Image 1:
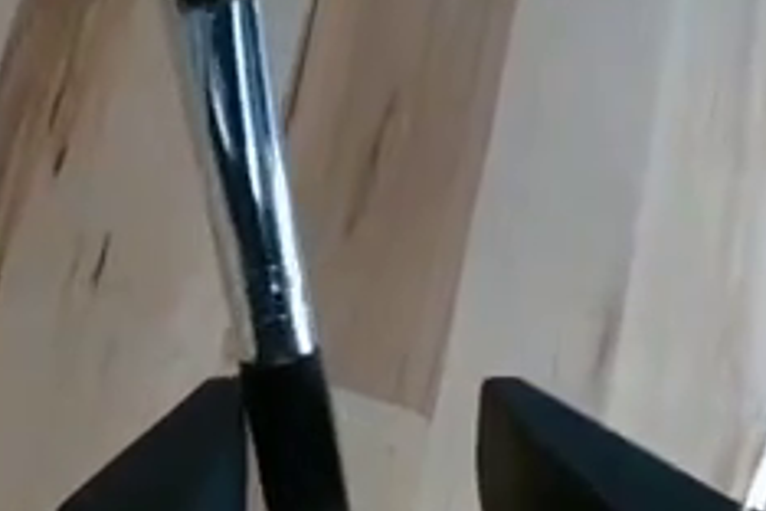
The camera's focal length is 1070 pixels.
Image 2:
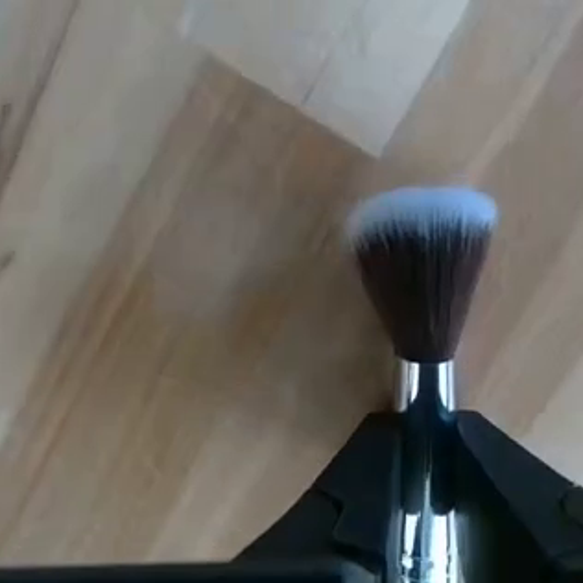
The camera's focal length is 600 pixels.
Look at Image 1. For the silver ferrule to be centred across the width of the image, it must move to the right.
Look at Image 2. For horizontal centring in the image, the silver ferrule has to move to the left.
